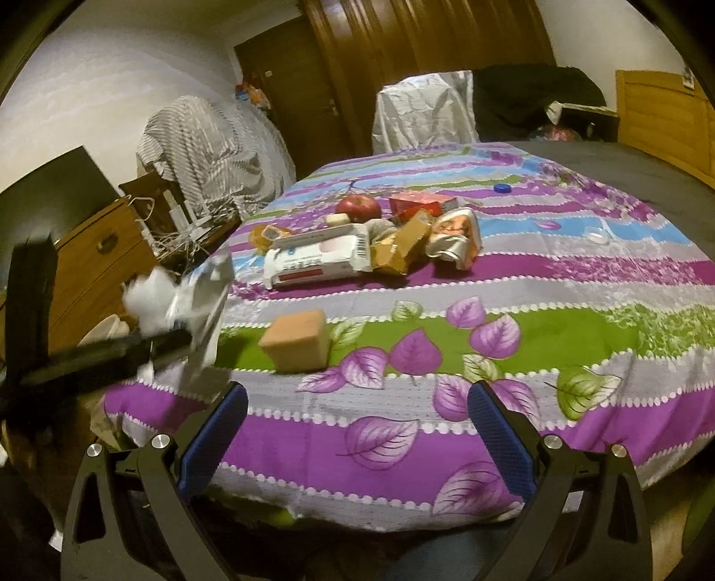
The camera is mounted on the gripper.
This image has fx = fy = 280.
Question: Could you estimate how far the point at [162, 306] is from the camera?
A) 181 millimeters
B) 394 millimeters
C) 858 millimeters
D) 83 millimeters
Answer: A

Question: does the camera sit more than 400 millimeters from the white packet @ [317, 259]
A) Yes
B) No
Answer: B

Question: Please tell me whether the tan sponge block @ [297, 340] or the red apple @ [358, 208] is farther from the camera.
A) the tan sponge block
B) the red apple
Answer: B

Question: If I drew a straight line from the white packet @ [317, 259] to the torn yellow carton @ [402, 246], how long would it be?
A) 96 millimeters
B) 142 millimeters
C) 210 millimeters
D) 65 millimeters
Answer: A

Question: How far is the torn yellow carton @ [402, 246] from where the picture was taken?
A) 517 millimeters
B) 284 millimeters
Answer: B

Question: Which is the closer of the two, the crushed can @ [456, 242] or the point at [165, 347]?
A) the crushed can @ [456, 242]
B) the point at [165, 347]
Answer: B

